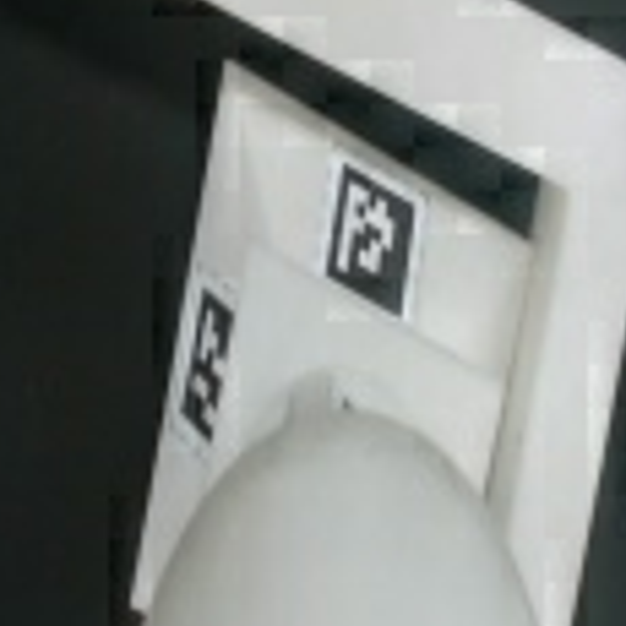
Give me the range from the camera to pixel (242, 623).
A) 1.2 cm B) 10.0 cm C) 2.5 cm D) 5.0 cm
B
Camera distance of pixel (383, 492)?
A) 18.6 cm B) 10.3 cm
B
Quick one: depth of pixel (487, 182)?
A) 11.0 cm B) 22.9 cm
B
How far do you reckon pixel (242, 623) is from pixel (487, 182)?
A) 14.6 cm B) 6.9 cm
A
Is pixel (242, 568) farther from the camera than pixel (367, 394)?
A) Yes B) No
B
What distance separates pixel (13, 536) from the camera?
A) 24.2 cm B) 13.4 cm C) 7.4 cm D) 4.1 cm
A
